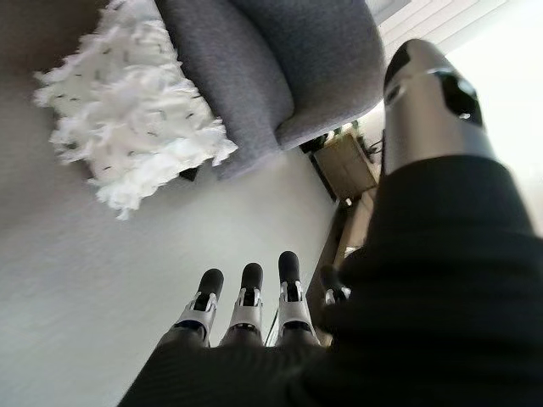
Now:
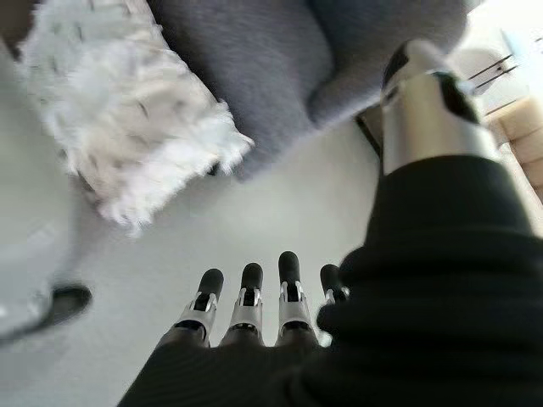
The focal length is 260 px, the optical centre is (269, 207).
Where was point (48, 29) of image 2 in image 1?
[99, 51]
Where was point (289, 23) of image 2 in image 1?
[265, 74]
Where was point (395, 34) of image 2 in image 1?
[338, 93]
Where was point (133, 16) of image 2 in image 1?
[165, 53]
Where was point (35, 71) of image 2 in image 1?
[77, 78]
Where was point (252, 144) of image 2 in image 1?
[238, 150]
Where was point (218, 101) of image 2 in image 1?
[216, 117]
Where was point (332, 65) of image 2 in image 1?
[293, 108]
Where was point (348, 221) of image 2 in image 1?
[301, 237]
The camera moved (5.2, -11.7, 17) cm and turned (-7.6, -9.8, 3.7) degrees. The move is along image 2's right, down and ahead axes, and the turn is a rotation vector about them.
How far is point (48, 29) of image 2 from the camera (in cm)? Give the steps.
Match in image 1: (99, 51)
Lens distortion: small
With the camera's turn undone = (99, 51) rotated by (7.6, 9.8, -3.7) degrees = (135, 29)
Shift in x = 135 - 48 = 87 px
Pixels from centre = 135 - 269 = -134 px
Depth = (focal length * move right - pixels from centre * move ahead) / shift = (260 * 5.2 - (-134) * 17) / 87 = (1352 - (-2278)) / 87 = 3630 / 87 = 41.7 cm
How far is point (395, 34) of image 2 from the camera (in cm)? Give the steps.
Match in image 1: (338, 93)
Lens distortion: small
With the camera's turn undone = (338, 93) rotated by (7.6, 9.8, -3.7) degrees = (386, 33)
Shift in x = 386 - 395 = -9 px, too small to triangulate
Estimated depth ~ 67.1 cm
